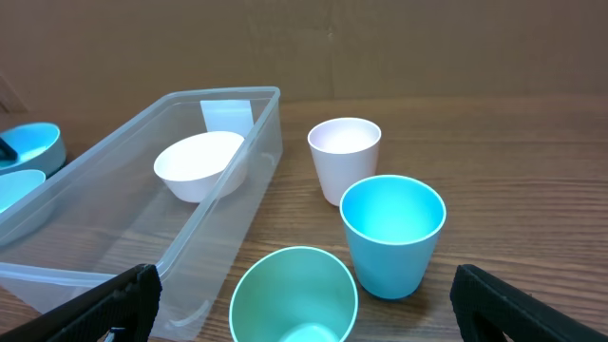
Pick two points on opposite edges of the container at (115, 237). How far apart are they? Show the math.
True span ≈ 19.8 cm
Opposite edges: (74, 160), (242, 239)
Apparent span = sqrt((242 - 74)^2 + (239 - 160)^2) = 186 px
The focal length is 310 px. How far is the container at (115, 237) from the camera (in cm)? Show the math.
Depth = focal length * true span / apparent span = 310 * 19.8 / 186 = 33.0 cm
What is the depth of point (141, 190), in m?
0.413
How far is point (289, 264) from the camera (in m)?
0.210
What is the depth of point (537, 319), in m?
0.061
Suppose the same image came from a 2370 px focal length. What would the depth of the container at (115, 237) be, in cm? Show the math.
Depth = focal length * true span / apparent span = 2370 * 19.8 / 186 = 252.3 cm
